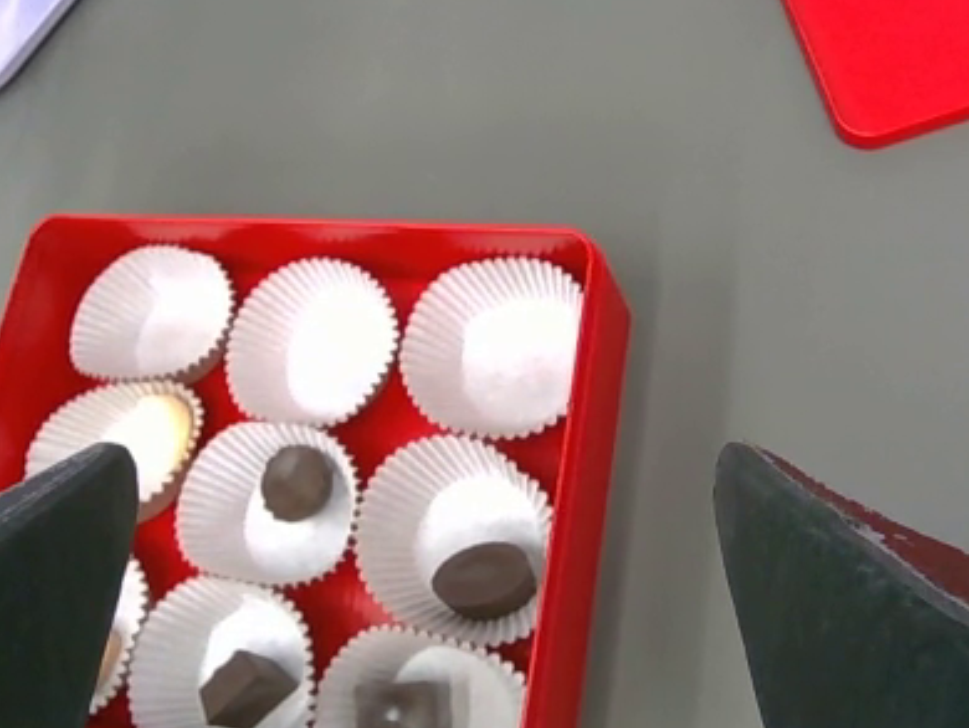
Operator: how wide would u say the chocolate at pixel <244, 689> is
Give it in centimetres. Leave out the unit.
Robot: 3.1
Operator: In terms of depth, which comes first from the camera: the chocolate at pixel <244, 689> or the red tray at pixel <31, 373>?
Robot: chocolate
